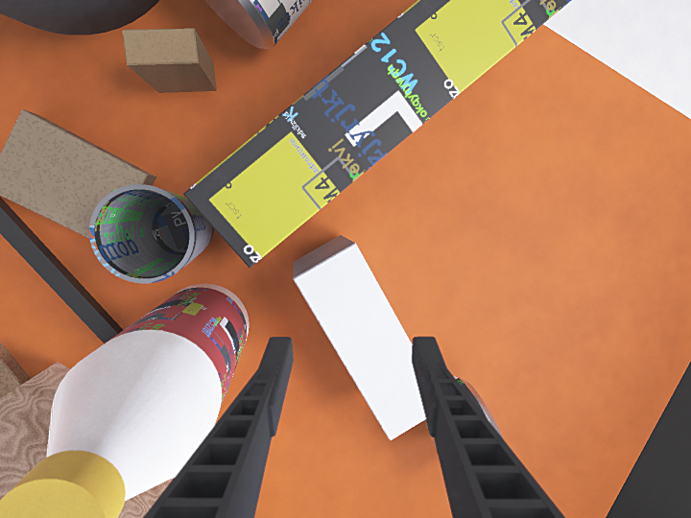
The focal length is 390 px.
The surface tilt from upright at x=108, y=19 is 10°.
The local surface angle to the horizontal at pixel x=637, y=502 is 90°.
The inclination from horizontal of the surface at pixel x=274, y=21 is 68°.
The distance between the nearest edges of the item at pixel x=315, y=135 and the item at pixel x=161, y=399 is 44 millimetres.
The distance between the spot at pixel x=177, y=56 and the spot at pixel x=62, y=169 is 111 millimetres.
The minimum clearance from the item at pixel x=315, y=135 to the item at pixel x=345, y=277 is 22 millimetres.
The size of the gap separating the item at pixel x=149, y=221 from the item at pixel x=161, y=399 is 17 millimetres.
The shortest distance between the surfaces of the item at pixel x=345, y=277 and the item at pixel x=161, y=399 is 50 millimetres.
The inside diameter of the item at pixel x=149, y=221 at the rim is 48 millimetres.
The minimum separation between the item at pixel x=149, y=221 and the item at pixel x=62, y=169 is 11 millimetres.
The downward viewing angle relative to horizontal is 80°.
